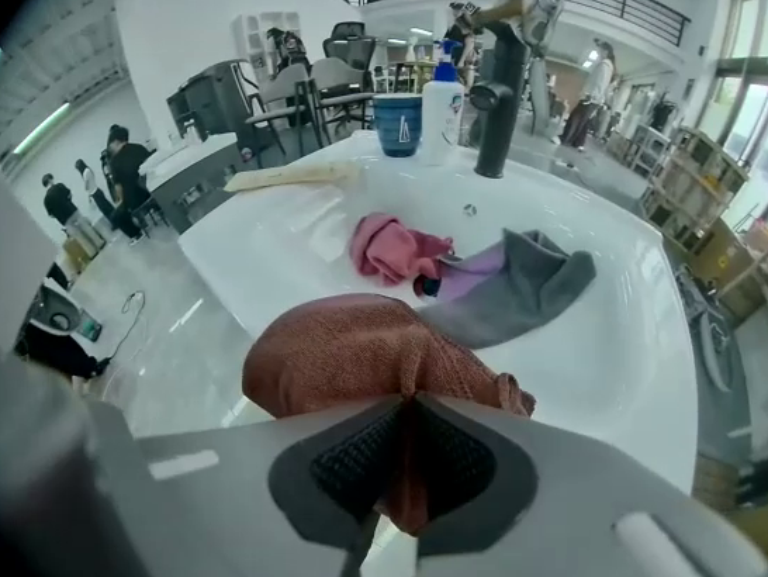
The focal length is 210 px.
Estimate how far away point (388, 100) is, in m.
0.24
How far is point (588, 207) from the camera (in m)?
0.25
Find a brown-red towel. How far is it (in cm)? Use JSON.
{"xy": [388, 360], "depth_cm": 10.1}
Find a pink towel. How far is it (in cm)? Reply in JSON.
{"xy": [388, 251], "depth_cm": 26.4}
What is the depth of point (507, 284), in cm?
27.2
